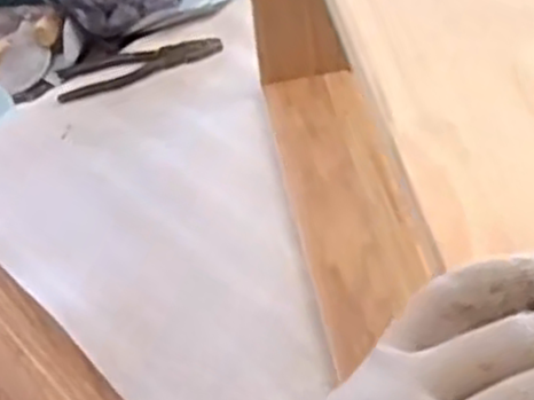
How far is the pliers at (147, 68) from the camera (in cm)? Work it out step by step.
Opposite edges: (58, 93), (222, 43)
True size parallel to the image plane ≈ 20.1 cm
Apparent size = sqrt((222 - 58)^2 + (93 - 43)^2) = 171 px
Focal length ≈ 850 px
Distance from the camera = focal length * true size / apparent size = 850 * 20.1 / 171 = 99.9 cm
